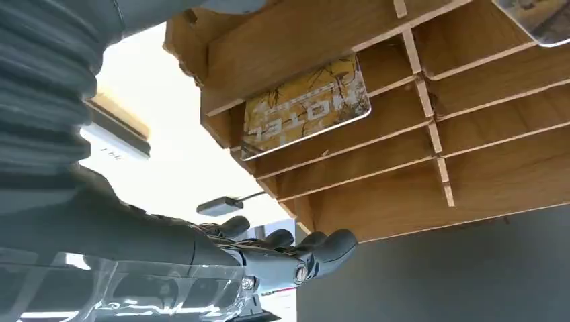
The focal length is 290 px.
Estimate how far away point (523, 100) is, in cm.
14.8
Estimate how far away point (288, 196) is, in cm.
19.4
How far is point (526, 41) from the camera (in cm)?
11.0
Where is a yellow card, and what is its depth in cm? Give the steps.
Position in the image: (305, 106)
Edge pixels: (242, 128), (364, 83)
Apparent size = √((364 - 242)² + (128 - 83)²) = 130 px
Real size ≈ 5.4 cm
Distance from the camera = focal length × real size / apparent size = 290 × 5.4 / 130 = 12.0 cm
